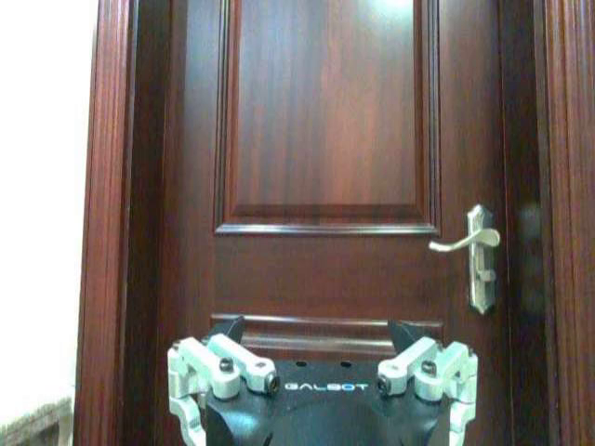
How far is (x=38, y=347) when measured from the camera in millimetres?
525

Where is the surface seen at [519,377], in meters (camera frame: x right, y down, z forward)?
(0.369, 0.194, 0.512)

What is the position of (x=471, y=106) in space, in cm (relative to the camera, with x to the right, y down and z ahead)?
(32.6, -17.4, 58.1)

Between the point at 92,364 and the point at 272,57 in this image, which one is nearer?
the point at 92,364

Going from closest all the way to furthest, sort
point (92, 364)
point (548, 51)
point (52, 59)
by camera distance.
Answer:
point (548, 51) → point (92, 364) → point (52, 59)

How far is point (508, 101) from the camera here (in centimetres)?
55.3

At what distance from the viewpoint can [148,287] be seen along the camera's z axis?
588 mm

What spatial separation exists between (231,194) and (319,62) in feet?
0.899

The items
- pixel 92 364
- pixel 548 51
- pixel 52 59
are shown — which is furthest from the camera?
pixel 52 59

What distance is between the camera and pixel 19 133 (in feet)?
1.910

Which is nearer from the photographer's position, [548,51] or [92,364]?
[548,51]

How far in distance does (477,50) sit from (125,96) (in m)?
0.670

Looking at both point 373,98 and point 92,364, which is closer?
point 92,364

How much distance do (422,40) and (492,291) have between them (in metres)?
0.386

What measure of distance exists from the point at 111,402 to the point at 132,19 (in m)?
0.518

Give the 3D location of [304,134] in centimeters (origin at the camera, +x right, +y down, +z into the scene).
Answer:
(0.4, -14.2, 61.9)

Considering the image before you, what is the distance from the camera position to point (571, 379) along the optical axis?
0.428 metres

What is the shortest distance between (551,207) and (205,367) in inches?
20.96

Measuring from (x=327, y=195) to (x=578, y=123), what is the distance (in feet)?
1.311

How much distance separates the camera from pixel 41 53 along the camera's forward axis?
59.2 cm

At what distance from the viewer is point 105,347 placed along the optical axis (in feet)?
1.675

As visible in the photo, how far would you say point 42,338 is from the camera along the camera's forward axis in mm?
526

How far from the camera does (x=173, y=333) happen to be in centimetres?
61.8
